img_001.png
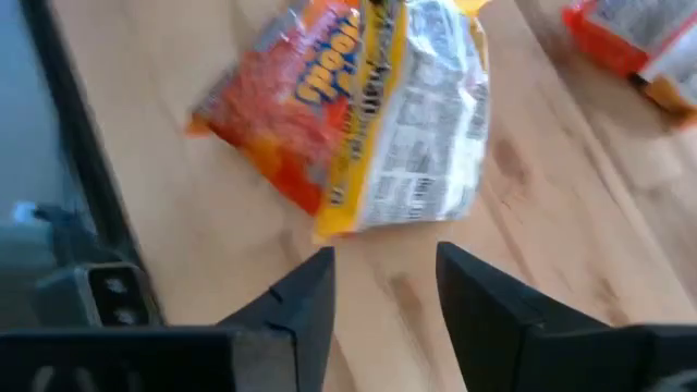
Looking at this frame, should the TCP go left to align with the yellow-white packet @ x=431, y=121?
no
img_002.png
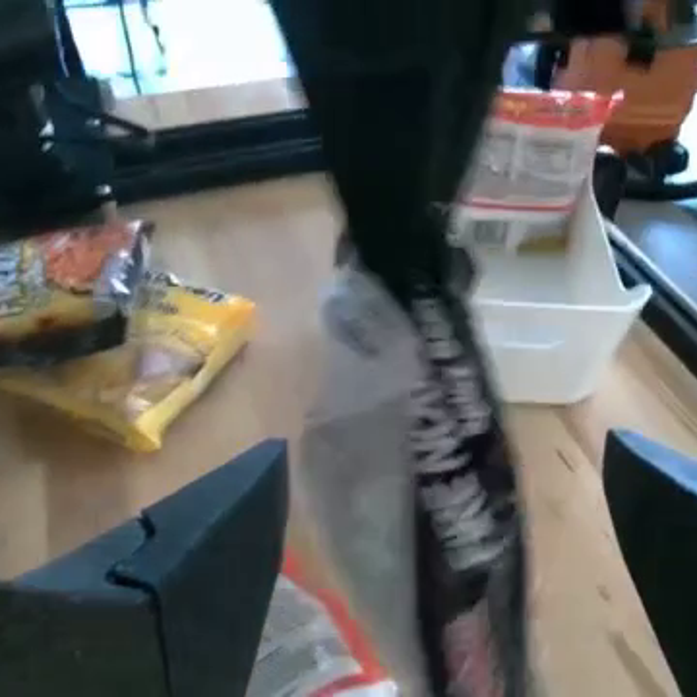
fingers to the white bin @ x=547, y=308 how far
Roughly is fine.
~8 inches
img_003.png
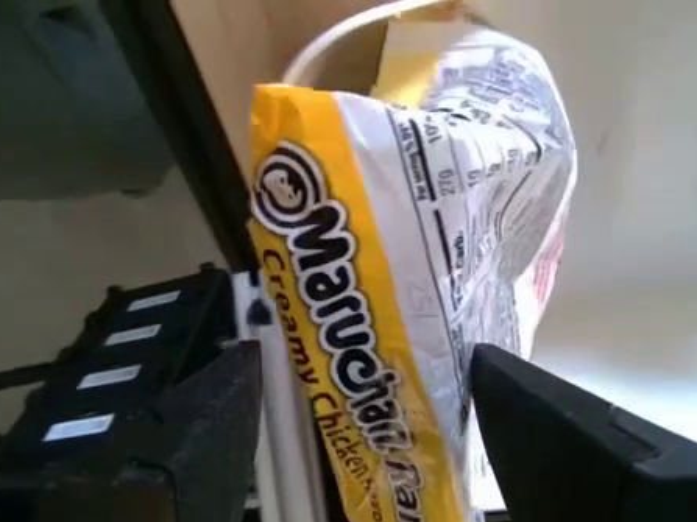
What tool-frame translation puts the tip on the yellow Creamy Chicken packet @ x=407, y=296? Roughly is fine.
right by 0 inches; up by 1 inch; back by 1 inch
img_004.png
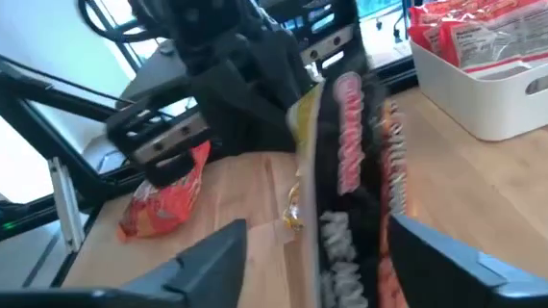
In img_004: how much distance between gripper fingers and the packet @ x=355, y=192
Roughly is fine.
~1 inch
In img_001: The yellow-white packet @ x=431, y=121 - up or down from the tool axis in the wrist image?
up
